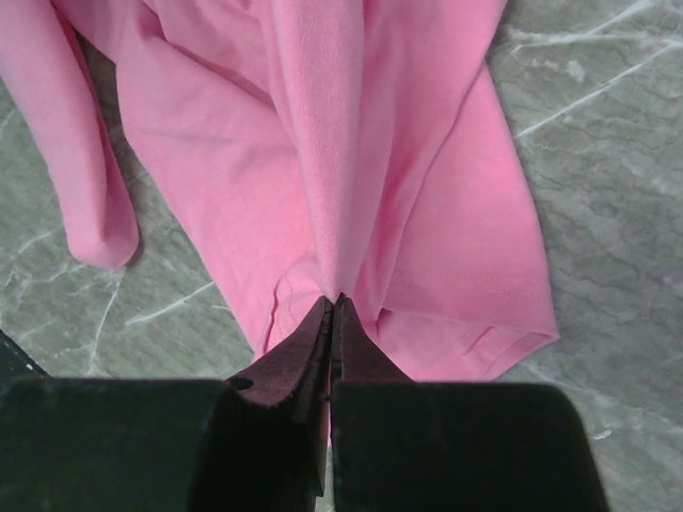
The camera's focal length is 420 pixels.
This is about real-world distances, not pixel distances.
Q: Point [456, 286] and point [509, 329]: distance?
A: 3.3 cm
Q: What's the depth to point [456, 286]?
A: 20.3 cm
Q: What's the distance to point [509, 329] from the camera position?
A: 20.1 cm
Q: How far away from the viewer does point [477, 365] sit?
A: 21.3 cm
